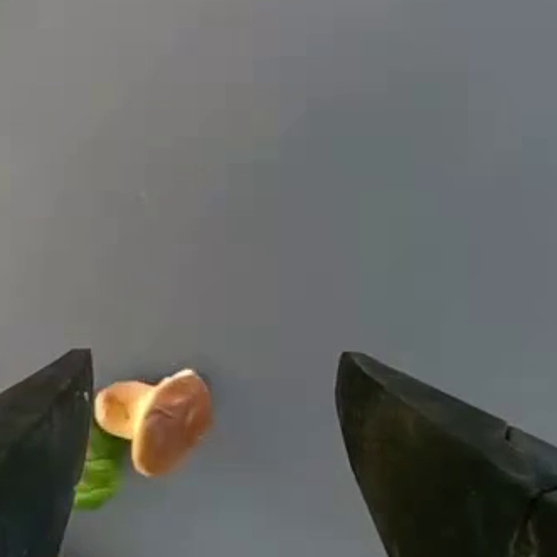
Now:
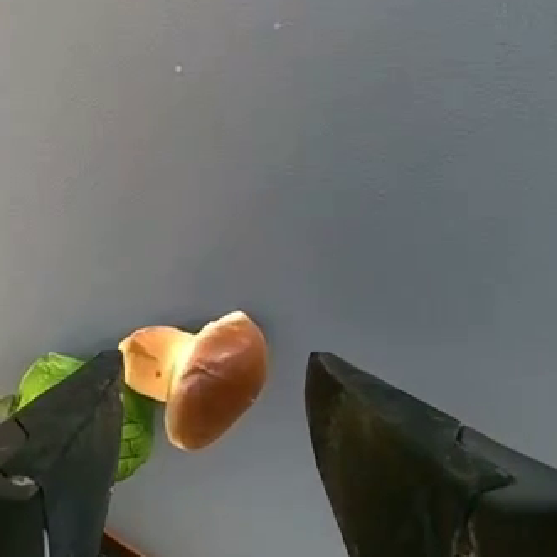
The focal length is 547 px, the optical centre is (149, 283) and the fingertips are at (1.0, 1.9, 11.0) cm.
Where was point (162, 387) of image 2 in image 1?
[129, 428]
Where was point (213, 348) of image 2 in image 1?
[169, 395]
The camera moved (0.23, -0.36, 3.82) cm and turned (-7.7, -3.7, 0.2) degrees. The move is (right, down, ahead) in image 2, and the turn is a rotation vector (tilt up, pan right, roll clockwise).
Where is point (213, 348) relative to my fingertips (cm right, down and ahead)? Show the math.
Match in image 1: (169, 395)
Lens distortion: small
Corrected for the turn = (169, 395) rotated by (7.7, 3.7, -0.2) degrees = (204, 320)
Parallax in y = 320 - 348 = -28 px
Pixels from centre = 320 - 283 = 37 px
Depth = (focal length × move down - pixels from centre × move ahead) / parallax = (547 × (-0.36) - 37 × 3.82) / (-28) = (-196.92 - 141.34) / (-28) = -338.26 / (-28) = 12.1 cm
Right of the camera = (x - centre x) × depth / focal length = (213 - 149) × 12.1 / 547 = 1.4 cm
Down from the camera = (y - centre y) × depth / focal length = (348 - 283) × 12.1 / 547 = 1.4 cm
Offset = (right, down, depth) - fingertips = (1.4, 1.4, 12.1) - (1.0, 1.9, 11.0) = (0.4, -0.5, 1.1) cm
Would the fingertips close on that exact spot? maybe
